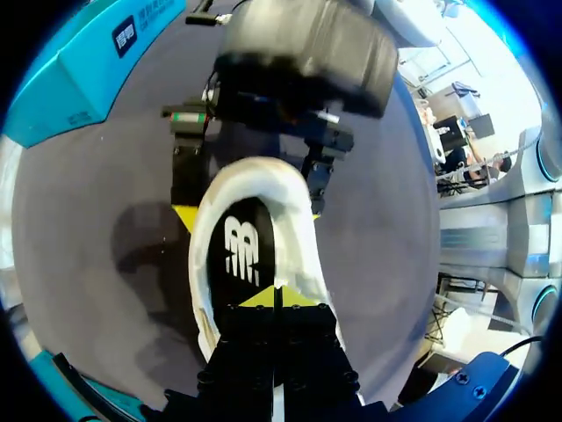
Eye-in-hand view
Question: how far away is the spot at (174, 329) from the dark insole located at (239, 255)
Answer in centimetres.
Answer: 12.7

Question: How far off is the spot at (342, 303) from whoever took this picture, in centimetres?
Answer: 22.0

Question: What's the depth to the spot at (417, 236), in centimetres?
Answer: 28.3

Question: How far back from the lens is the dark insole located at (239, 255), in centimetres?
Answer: 14.4

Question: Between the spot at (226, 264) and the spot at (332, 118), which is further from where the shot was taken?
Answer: spot at (226, 264)

